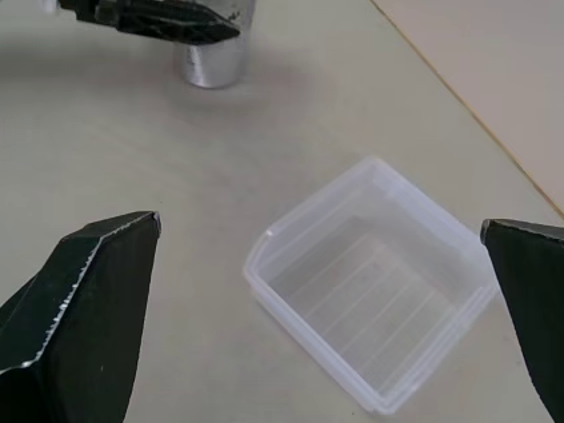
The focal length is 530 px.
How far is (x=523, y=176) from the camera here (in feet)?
1.26

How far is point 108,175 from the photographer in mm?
328

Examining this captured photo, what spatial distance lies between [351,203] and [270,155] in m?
0.07

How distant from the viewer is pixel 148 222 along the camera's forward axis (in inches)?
3.83

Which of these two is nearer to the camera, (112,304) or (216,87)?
(112,304)

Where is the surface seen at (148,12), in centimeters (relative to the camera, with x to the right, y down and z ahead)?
(-8.0, -11.9, 30.8)

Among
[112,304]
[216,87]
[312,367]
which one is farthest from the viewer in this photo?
[216,87]

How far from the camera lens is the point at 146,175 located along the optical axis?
0.33 metres

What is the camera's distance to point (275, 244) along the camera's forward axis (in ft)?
0.97

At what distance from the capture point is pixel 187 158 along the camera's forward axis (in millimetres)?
347

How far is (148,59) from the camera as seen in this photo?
0.40 meters

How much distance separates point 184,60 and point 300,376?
22.6 cm

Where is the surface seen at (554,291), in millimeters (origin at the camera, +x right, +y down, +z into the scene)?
(41, 12, 81)

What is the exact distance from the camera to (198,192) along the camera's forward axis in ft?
1.09

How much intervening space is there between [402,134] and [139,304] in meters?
0.32

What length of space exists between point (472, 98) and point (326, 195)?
183 mm

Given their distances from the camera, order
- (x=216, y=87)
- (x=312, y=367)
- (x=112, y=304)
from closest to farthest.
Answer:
(x=112, y=304)
(x=312, y=367)
(x=216, y=87)

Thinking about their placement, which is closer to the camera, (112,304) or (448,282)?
(112,304)

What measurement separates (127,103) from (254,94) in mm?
92

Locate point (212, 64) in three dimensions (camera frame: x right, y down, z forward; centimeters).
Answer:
(-4.8, -10.2, 36.0)

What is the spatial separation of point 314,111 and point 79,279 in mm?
335

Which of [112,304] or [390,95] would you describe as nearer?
[112,304]

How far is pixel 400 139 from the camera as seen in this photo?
0.38 meters
